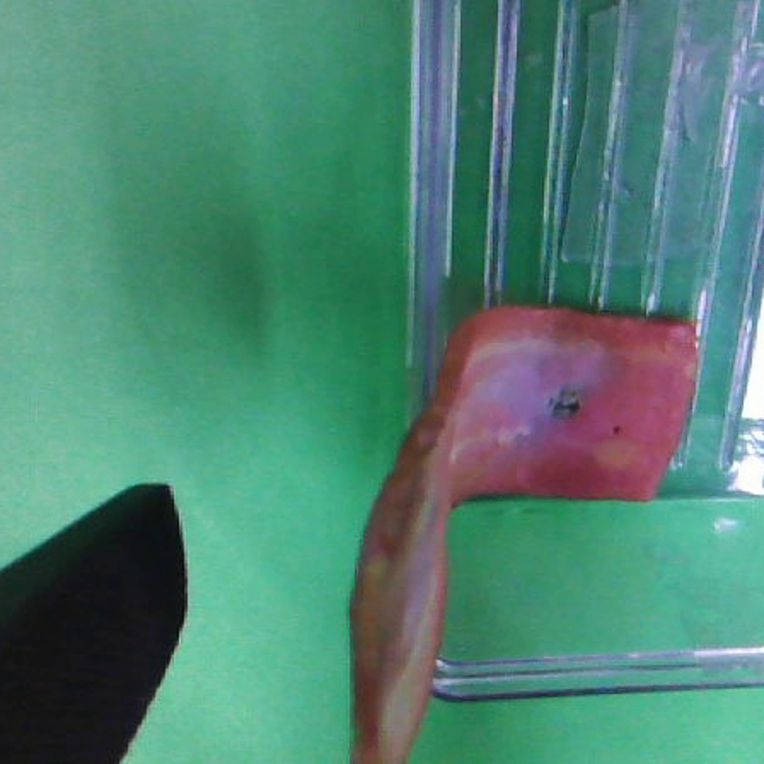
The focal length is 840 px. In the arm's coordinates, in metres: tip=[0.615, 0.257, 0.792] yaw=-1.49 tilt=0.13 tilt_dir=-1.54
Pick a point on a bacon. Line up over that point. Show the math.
Bacon: pixel (556, 423)
Spot straight below the gripper: (463, 388)
Error right in the picture ≈ 0.020 m
Error up in the picture ≈ -0.012 m
Picture right, in the arm's axes = (cos(yaw), sin(yaw)) = (cos(-1.49), sin(-1.49)) = (0.081, -0.997)
Picture up, in the arm's axes = (-sin(yaw), cos(yaw)) = (0.997, 0.081)
Move = error right * picture right + error up * picture up = 0.020 * (0.081, -0.997) + (-0.012) * (0.997, 0.081) = (-0.010, -0.021) m
New position = tip + move = (0.615, 0.257) + (-0.010, -0.021) = (0.605, 0.236) m
Length of the move = sqrt((-0.010)^2 + (-0.021)^2) = 0.023 m
Lined up to begin with (within 0.02 m)? 0.023 >= 0.02, so no
